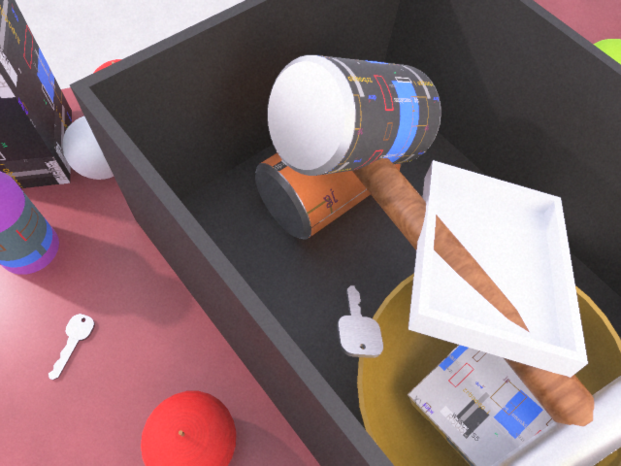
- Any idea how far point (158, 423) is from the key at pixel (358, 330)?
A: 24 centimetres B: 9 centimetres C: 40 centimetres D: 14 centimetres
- D: 14 centimetres
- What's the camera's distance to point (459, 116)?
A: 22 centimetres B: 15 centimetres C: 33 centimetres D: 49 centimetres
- D: 49 centimetres
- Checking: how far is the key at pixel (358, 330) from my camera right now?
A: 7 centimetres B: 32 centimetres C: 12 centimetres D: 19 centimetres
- B: 32 centimetres
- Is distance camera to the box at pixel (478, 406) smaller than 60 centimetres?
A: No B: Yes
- B: Yes
